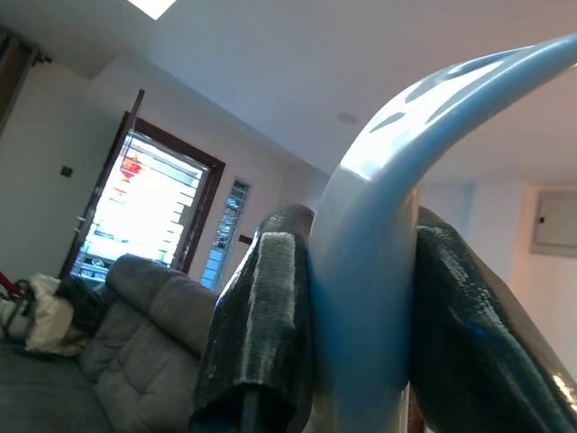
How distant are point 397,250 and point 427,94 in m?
0.030

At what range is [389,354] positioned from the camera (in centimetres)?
6.5

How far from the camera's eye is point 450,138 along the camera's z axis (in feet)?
0.193

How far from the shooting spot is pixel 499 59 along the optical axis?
65 mm

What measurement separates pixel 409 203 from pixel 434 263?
0.012m

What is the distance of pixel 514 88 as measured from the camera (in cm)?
6.0

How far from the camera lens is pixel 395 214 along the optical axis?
6.0cm

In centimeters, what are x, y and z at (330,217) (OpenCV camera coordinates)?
(0.7, 0.1, 6.5)

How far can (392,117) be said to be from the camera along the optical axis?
6.9cm

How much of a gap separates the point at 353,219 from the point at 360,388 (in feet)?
0.103

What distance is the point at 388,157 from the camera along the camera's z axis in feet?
0.200

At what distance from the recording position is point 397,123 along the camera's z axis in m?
0.066

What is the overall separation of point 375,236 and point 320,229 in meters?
0.011

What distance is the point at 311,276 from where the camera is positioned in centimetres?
6.5

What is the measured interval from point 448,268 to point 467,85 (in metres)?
0.032

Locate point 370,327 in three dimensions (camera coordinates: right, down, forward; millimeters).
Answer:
(14, 20, 63)

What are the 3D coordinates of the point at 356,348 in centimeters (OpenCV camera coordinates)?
(1.2, 2.4, 6.4)
